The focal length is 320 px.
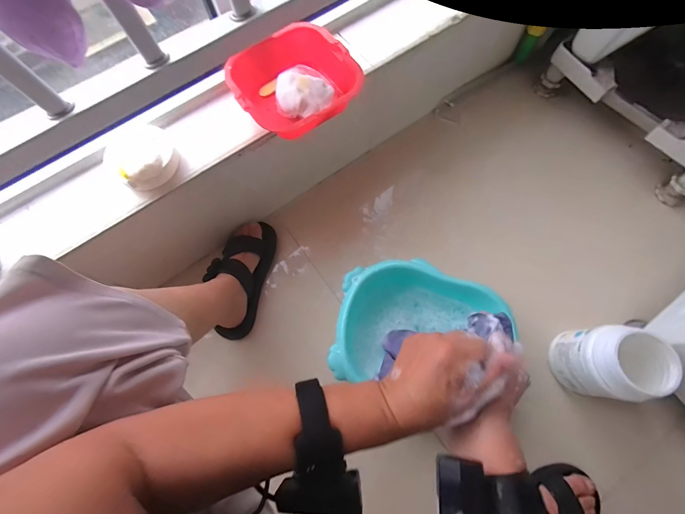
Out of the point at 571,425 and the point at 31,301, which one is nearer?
the point at 31,301

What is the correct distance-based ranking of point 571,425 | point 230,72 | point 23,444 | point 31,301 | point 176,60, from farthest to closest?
1. point 571,425
2. point 230,72
3. point 176,60
4. point 31,301
5. point 23,444

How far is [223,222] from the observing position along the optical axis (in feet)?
2.29

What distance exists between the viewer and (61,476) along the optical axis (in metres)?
0.18

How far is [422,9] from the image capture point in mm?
596

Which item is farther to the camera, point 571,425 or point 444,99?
point 444,99

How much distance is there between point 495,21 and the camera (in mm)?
658

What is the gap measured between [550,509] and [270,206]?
0.78 meters

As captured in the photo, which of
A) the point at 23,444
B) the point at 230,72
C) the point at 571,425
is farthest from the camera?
the point at 571,425

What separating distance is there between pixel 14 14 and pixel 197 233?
1.345 feet

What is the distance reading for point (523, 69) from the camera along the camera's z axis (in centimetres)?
81.0

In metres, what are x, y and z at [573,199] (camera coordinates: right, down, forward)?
(0.583, -0.145, 0.798)

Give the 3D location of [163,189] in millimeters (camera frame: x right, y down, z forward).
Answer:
(-282, -106, 496)

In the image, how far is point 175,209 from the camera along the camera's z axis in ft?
1.87

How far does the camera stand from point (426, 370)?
10.72 inches

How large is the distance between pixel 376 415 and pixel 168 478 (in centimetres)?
15.1

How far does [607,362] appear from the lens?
1.549ft

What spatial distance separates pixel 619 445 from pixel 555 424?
0.317 ft

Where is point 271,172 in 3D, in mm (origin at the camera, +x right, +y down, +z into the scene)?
(-172, -202, 758)

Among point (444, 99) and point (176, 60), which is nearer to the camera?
point (176, 60)

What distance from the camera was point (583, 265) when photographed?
29.61 inches

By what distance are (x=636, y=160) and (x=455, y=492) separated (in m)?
0.89

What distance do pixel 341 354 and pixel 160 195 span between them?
15.22 inches
